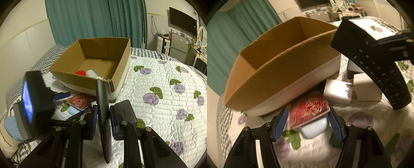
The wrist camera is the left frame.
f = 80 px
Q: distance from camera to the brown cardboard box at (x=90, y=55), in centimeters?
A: Approximately 34.6 cm
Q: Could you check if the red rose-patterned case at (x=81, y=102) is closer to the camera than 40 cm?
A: Yes
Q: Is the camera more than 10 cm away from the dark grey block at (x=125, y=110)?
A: Yes
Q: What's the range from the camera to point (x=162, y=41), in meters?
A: Approximately 0.965 m
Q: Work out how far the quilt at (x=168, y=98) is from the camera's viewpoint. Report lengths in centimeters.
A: Approximately 17.2 cm
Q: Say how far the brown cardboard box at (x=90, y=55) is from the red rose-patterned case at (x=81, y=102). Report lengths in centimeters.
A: Approximately 22.9 cm
